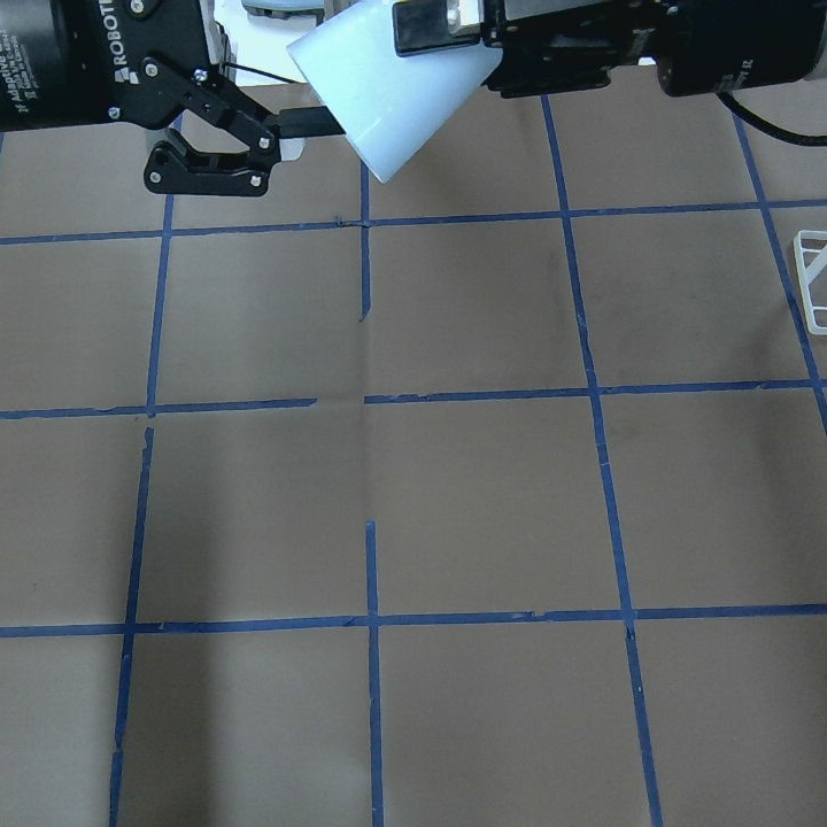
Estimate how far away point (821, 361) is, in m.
0.871
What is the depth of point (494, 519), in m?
0.825
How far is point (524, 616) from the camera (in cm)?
77.7
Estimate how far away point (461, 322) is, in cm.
92.0
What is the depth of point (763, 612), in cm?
77.0
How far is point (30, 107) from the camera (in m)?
0.342
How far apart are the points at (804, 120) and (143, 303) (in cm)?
85.0
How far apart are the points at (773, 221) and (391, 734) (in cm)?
72.8
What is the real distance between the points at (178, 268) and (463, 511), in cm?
45.1
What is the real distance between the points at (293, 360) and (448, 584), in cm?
30.2
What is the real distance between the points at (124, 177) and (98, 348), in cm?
24.9
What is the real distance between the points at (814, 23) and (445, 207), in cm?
65.4
